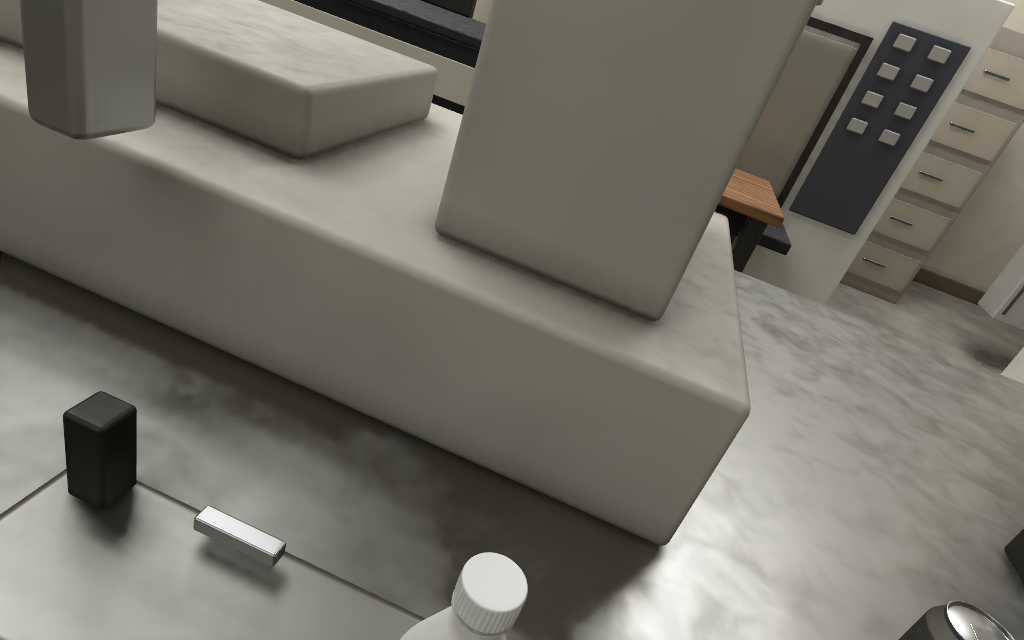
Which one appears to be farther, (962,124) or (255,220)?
(962,124)

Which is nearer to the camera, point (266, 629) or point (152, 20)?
point (266, 629)

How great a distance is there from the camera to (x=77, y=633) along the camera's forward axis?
345 millimetres

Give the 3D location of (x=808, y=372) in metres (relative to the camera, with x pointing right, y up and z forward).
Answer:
(0.495, -0.088, 1.044)

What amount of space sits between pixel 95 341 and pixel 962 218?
19.914 feet

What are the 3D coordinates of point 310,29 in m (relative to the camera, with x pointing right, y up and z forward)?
(-0.288, 0.415, 0.892)

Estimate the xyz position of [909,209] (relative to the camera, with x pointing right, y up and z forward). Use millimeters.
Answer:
(2715, 755, 4266)

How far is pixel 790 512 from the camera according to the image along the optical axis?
70.9cm

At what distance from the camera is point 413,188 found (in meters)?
0.71

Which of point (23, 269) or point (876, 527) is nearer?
point (23, 269)

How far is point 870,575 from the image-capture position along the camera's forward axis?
0.66 metres

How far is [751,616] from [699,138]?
424 millimetres

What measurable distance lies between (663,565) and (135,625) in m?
0.43

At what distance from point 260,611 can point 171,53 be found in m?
0.57

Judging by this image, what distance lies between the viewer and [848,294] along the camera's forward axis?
4.43 meters

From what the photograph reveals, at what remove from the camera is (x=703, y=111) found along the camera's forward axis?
0.50m

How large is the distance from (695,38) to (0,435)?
0.63 meters

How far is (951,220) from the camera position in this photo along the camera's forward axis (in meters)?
4.24

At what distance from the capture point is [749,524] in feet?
2.20

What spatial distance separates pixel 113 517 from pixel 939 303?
5.83 m

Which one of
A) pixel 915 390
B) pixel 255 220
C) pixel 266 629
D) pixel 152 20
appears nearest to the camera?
pixel 266 629

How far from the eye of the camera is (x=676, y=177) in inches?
20.86

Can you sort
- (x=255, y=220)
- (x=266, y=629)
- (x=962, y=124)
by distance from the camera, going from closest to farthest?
(x=266, y=629)
(x=255, y=220)
(x=962, y=124)
